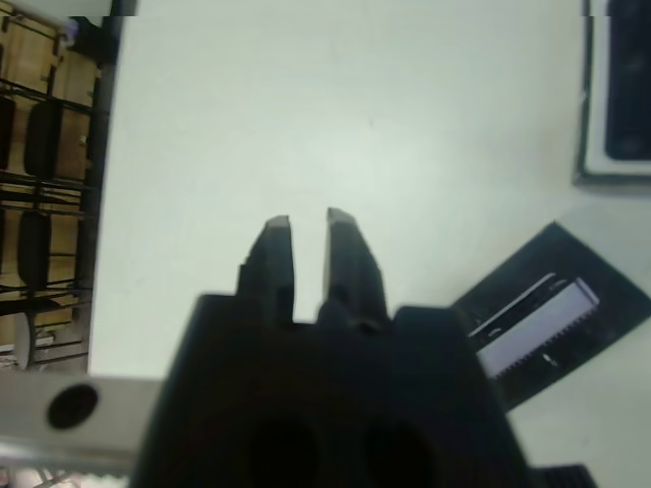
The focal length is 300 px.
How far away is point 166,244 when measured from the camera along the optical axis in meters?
0.35

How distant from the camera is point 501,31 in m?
0.17

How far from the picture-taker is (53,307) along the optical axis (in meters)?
1.77

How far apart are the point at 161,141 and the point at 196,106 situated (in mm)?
73

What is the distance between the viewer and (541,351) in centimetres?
15.2

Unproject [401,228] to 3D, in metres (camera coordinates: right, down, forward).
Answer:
(0.061, -0.011, 0.196)

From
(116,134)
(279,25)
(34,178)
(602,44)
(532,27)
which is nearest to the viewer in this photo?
(602,44)

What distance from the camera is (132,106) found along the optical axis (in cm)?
40.1

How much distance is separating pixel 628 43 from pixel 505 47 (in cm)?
5.8

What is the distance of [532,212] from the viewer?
15.7 cm

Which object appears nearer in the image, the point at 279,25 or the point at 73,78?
the point at 279,25

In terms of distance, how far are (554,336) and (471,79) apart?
148mm

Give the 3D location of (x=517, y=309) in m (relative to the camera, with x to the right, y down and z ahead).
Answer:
(0.111, 0.034, 0.158)

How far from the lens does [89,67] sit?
1.98 m

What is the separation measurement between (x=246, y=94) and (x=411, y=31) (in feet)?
0.49

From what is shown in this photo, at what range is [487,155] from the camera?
6.68 inches

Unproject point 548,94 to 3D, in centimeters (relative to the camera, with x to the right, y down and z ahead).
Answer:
(12.6, -7.9, 15.4)

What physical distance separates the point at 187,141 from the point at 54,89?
2.32 meters

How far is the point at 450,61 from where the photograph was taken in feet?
0.60

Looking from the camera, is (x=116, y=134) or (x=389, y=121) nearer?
(x=389, y=121)

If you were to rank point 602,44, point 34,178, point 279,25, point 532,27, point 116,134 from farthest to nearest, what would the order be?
1. point 34,178
2. point 116,134
3. point 279,25
4. point 532,27
5. point 602,44

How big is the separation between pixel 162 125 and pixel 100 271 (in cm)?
24.9

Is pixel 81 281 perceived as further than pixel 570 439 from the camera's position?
Yes
